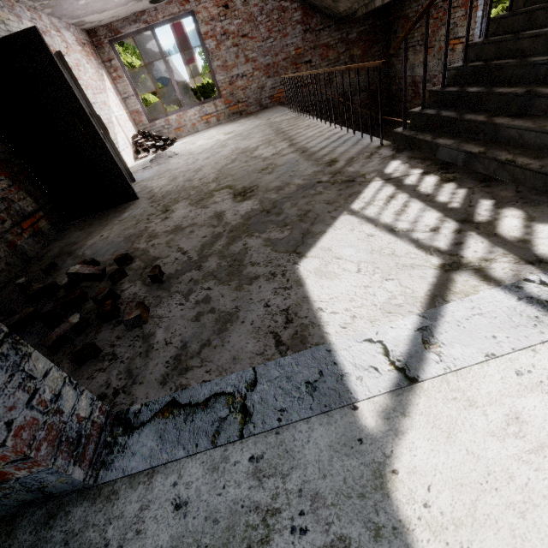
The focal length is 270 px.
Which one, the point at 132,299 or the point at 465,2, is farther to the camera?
the point at 465,2

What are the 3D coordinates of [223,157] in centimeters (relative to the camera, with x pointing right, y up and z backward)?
(-93, 216, -510)

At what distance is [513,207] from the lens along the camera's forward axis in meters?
1.70

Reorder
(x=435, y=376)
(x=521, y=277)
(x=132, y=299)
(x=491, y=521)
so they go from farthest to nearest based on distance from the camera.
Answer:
(x=132, y=299) → (x=521, y=277) → (x=435, y=376) → (x=491, y=521)

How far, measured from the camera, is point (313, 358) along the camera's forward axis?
4.11ft

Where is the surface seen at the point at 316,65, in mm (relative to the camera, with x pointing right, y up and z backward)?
(1383, 6801, -8938)

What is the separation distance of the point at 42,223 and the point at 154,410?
13.1 feet

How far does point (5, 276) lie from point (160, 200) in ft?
6.51

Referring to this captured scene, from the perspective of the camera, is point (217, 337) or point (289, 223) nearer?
point (217, 337)

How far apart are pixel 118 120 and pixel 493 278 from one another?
31.2ft

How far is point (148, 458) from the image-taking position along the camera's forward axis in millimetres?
1101

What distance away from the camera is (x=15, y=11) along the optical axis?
4.84m

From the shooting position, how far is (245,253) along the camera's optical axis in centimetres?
215

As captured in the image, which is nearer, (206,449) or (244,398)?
(206,449)

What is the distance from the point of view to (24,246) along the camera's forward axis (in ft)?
11.4

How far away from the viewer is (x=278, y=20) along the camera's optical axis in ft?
26.8

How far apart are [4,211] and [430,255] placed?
4.61m

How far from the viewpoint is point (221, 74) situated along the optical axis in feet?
28.4

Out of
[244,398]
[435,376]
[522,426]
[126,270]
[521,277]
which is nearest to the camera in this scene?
[522,426]

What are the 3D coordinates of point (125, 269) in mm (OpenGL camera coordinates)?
(-1369, 43, -2525)

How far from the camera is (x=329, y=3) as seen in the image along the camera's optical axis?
7508 millimetres

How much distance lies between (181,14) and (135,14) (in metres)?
1.22

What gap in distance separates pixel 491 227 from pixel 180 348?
194cm
